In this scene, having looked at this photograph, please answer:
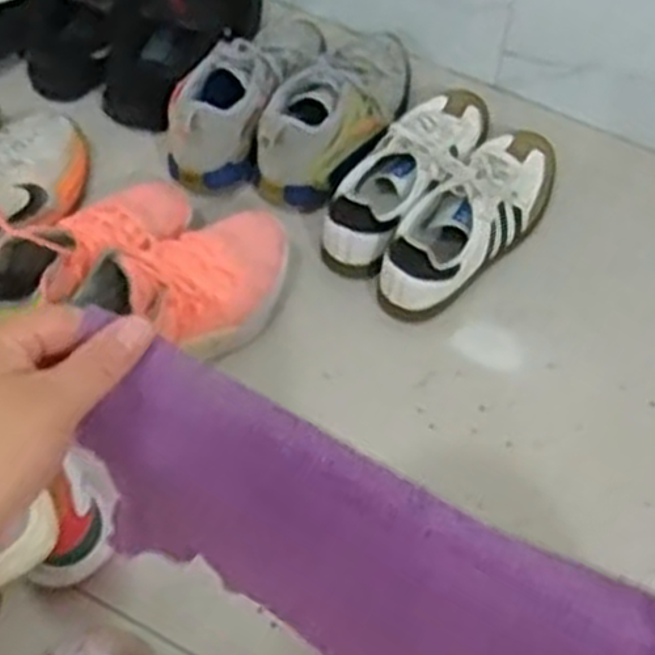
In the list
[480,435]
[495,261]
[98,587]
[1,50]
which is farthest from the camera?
[1,50]

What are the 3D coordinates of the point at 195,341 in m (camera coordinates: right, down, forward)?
(-0.136, 0.015, 1.091)

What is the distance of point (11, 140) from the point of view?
1.273 metres

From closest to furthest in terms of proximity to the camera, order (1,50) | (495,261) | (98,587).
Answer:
(98,587) → (495,261) → (1,50)

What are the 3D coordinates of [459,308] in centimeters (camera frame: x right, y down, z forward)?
(15.1, -2.2, 119.3)

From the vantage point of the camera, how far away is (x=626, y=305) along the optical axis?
121.0 cm

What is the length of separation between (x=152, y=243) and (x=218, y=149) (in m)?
0.183

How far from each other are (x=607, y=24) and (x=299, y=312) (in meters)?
0.518

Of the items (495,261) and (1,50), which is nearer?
(495,261)

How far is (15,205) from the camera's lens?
3.909 feet

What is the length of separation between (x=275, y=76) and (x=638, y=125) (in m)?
0.473

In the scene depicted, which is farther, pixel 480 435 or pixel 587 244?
pixel 587 244

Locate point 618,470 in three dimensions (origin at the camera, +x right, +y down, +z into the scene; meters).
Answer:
(0.308, 0.152, 1.086)

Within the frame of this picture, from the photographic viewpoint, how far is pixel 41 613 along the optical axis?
959mm

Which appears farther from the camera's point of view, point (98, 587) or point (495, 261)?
point (495, 261)

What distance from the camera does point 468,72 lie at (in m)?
1.418

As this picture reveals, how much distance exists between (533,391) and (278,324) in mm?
295

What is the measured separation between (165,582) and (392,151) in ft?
1.855

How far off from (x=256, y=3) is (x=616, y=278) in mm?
643

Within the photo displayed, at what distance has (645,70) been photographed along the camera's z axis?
4.222ft

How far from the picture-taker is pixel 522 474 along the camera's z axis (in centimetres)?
106.6

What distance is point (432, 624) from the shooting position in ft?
1.558

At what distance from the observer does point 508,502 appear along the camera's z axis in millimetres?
1033
